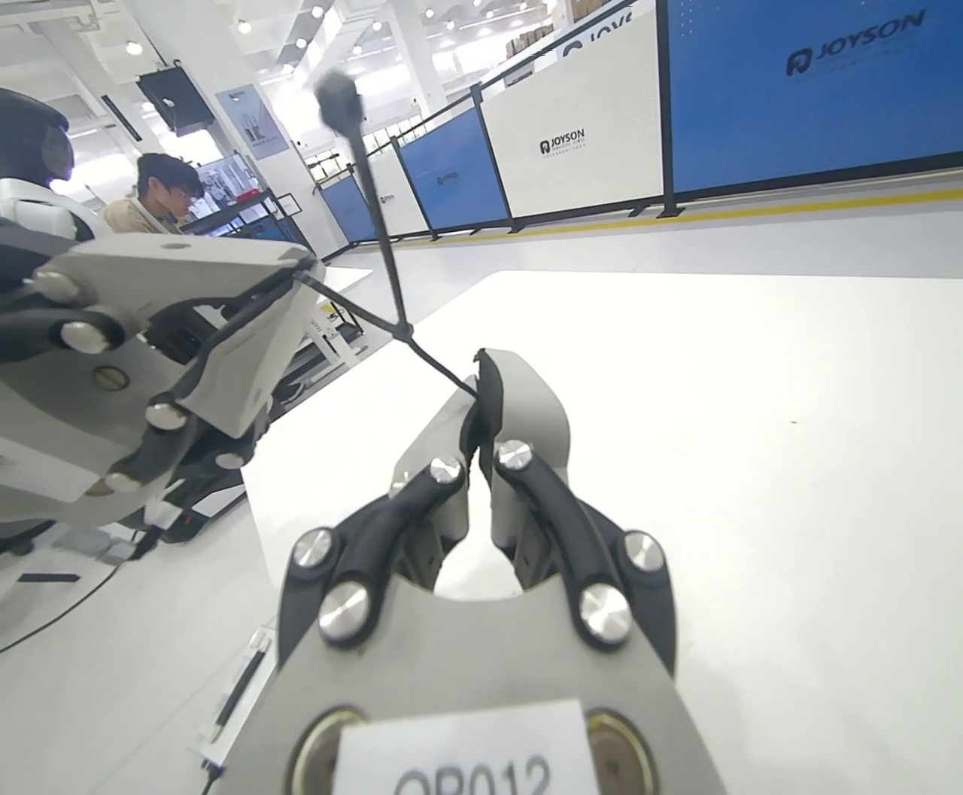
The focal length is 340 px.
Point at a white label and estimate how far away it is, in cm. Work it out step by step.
Location: (533, 749)
Endpoints: (339, 747), (588, 747)
Size in the image = 588 - 339 = 249 px
Physical size ~ 3.2 cm
Depth = focal length * physical size / size in the image = 340 * 3.2 / 249 = 4.4 cm
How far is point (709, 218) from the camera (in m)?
1.81
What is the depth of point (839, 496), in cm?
21.1
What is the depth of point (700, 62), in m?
1.53
